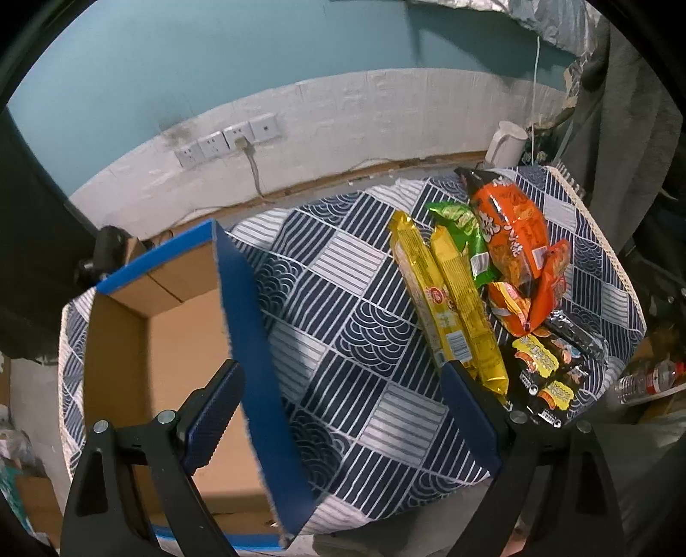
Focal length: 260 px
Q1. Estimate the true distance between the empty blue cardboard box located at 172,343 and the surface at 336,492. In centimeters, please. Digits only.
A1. 29

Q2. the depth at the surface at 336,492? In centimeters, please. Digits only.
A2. 21

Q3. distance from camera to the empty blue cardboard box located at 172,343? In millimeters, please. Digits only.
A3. 311

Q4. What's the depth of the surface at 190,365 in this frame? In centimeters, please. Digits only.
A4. 29

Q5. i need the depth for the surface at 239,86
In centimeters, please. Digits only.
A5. 51

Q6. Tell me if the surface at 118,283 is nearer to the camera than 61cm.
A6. Yes

